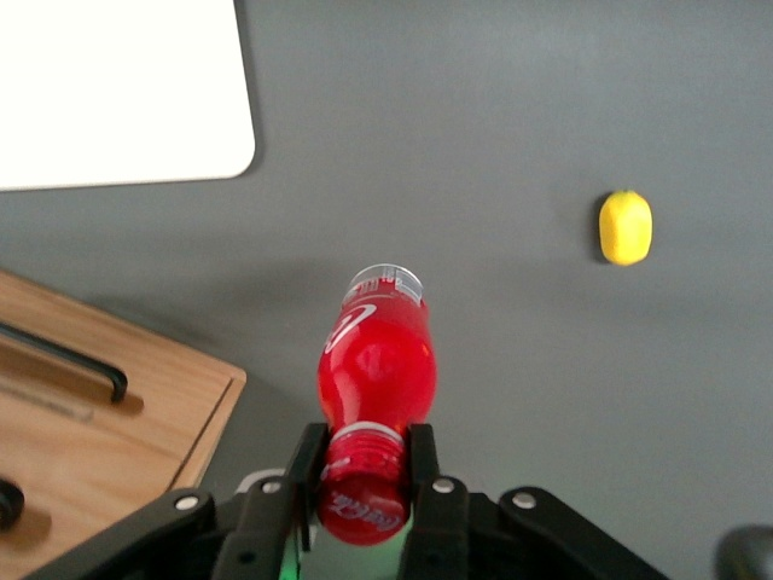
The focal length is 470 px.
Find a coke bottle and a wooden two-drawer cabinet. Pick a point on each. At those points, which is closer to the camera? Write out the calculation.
Coke bottle: at (376, 359), depth ≈ 17.5 cm
Wooden two-drawer cabinet: at (97, 422), depth ≈ 41.1 cm
Compare the depths: 17.5 < 41.1
Closer: coke bottle
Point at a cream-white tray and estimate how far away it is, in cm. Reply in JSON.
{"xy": [114, 92], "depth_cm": 45.3}
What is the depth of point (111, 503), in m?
0.355
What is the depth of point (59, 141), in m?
0.468
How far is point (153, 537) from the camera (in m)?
0.092
